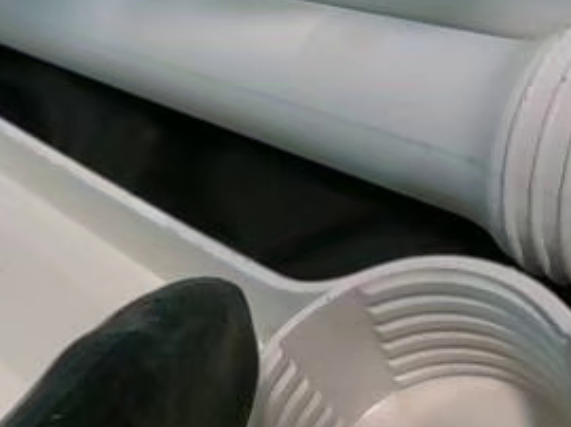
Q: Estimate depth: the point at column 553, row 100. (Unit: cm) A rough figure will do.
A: roughly 13 cm
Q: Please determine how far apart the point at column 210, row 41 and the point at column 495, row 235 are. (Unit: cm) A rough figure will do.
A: roughly 8 cm
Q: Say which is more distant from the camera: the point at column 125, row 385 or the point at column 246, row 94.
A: the point at column 246, row 94
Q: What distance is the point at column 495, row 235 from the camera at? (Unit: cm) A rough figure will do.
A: roughly 14 cm
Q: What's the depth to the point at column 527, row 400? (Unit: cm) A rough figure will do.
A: roughly 13 cm
